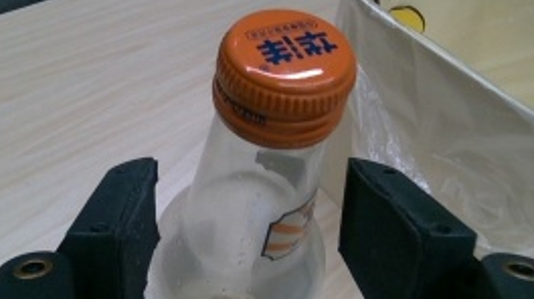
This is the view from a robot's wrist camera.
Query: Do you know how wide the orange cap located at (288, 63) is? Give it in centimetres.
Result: 2 centimetres
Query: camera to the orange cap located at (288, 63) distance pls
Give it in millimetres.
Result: 73 millimetres
